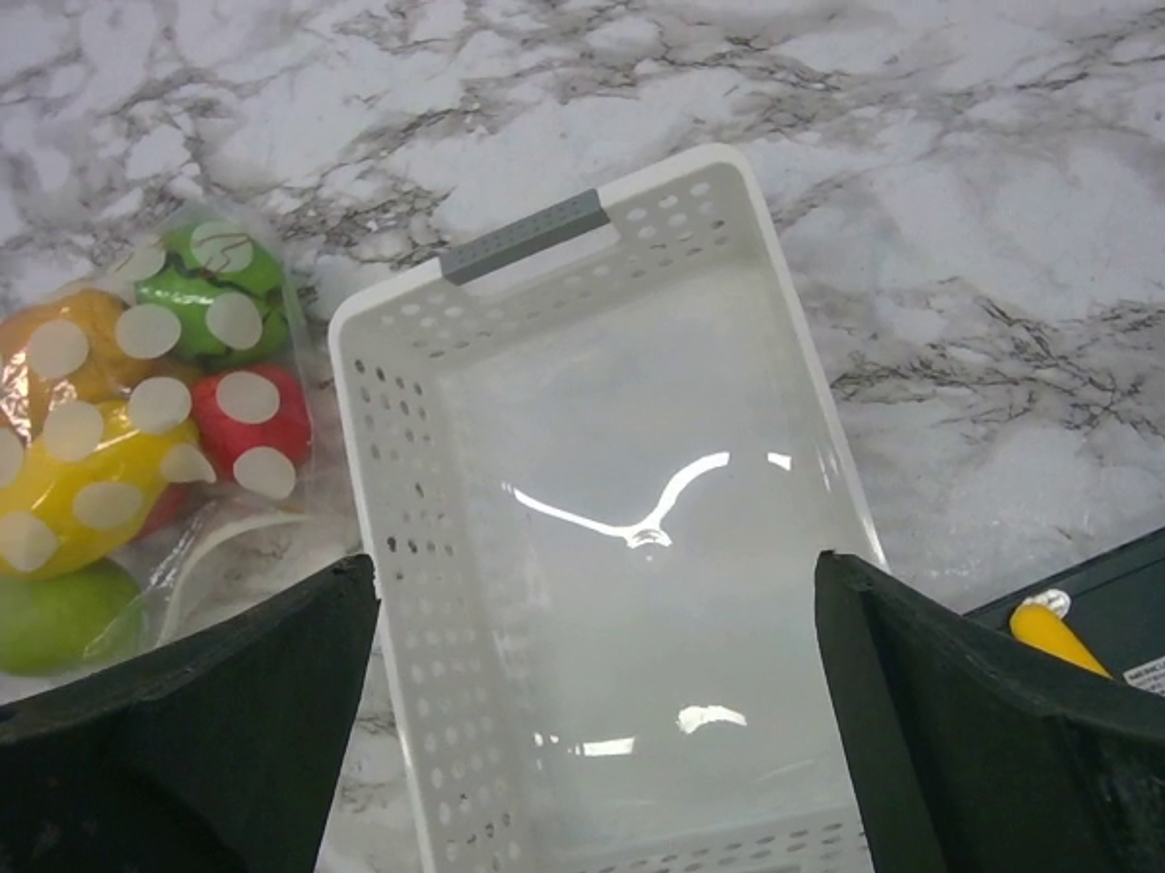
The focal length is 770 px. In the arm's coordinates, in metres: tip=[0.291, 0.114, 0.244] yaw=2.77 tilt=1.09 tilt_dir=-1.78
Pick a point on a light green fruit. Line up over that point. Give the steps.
Light green fruit: at (70, 621)
Where the gripper would land: (763, 600)
Offset right in the image ≈ -0.350 m
Offset up in the image ≈ -0.005 m
Image right, in the arm's axes = (cos(yaw), sin(yaw)) = (cos(2.77), sin(2.77)) = (-0.932, 0.363)
Image up, in the arm's axes = (-sin(yaw), cos(yaw)) = (-0.363, -0.932)
Move = offset right · image right + offset up · image up = -0.350 · (-0.932, 0.363) + (-0.005) · (-0.363, -0.932) = (0.328, -0.122) m
Goal = tip + move = (0.291, 0.114) + (0.328, -0.122) = (0.619, -0.008) m
Distance to move = √(0.328² + (-0.122)²) = 0.350 m
Lined up before the move (within 0.02 m)? 0.350 ≥ 0.02, so no
